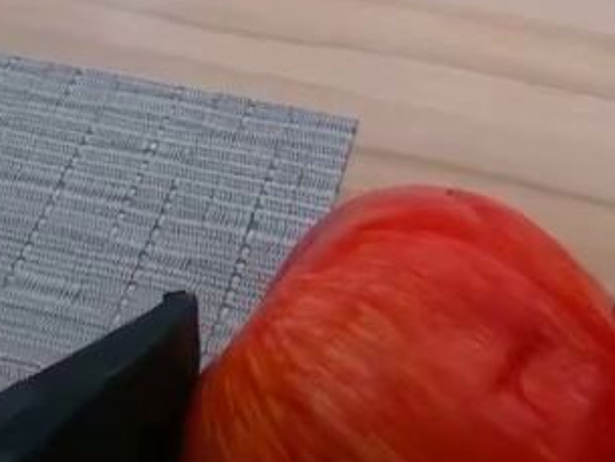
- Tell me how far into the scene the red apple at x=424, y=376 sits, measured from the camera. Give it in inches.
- Maybe 3.0 inches.
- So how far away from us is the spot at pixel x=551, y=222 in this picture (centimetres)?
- Somewhere near 16.6 centimetres.
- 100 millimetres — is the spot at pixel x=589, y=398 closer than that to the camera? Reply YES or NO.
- YES.
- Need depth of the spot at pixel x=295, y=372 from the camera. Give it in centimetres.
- That's 8.0 centimetres.
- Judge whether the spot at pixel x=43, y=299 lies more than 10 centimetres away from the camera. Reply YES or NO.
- YES.
